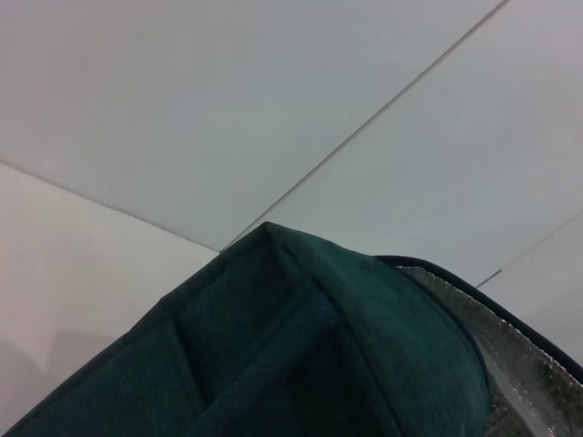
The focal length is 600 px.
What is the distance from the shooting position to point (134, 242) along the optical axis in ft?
1.481

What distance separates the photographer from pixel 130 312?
39.5 cm

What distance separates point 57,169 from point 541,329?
802mm

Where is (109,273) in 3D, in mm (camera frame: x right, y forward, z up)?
(-121, 404, -37)

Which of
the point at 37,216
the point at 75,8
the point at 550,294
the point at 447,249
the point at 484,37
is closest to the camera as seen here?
the point at 75,8

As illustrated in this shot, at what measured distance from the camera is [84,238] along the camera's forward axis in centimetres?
40.9

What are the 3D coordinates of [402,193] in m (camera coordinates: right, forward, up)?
(0.103, 0.563, 0.023)

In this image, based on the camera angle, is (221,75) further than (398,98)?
No

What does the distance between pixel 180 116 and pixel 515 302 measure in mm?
607

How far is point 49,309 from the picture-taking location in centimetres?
34.1

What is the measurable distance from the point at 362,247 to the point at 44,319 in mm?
346

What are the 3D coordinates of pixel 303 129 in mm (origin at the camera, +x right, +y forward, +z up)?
(9, 459, 68)

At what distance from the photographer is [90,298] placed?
373 mm

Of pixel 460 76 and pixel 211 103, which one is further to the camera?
pixel 460 76

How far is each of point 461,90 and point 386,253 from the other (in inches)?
8.07

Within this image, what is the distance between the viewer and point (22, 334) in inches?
12.38

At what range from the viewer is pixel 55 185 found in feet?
1.381

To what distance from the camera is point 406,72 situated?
452 millimetres

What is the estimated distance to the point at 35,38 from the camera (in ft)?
1.114

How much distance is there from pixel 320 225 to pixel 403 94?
0.488 feet

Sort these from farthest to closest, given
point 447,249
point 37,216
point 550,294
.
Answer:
point 550,294, point 447,249, point 37,216

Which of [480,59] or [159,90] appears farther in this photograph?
[480,59]

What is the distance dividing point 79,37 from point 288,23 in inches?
4.99
